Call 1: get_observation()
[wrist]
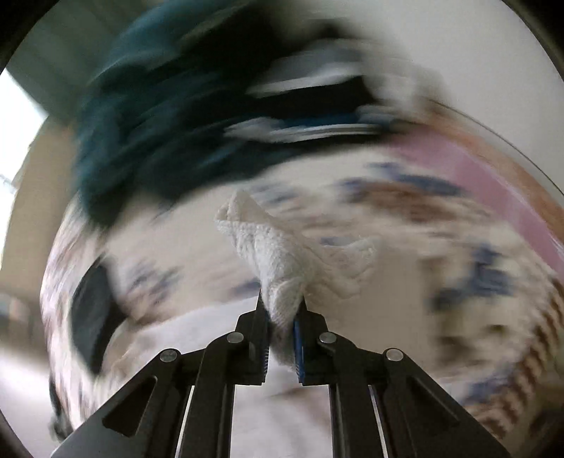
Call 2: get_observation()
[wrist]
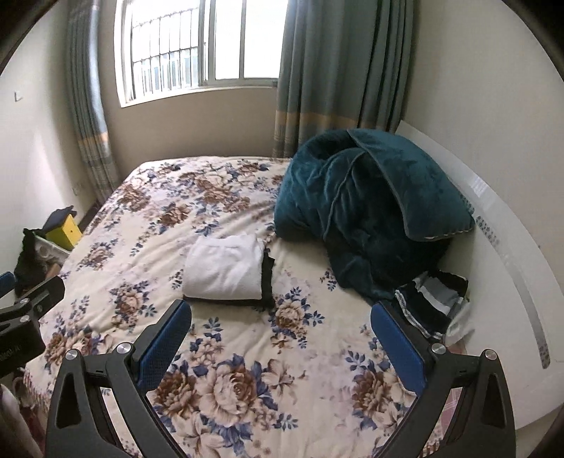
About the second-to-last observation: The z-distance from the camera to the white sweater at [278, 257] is 116 mm.
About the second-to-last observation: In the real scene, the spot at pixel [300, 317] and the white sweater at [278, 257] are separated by 36 mm, point to point.
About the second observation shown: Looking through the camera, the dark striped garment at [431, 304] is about 705 mm away.
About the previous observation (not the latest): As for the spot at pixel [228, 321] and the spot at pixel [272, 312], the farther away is the spot at pixel [228, 321].
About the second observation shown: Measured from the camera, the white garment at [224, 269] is 764 mm away.
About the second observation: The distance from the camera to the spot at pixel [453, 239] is 793 mm.
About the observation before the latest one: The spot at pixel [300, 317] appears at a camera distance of 93 mm.
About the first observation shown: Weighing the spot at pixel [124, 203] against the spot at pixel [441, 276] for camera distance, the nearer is the spot at pixel [441, 276].
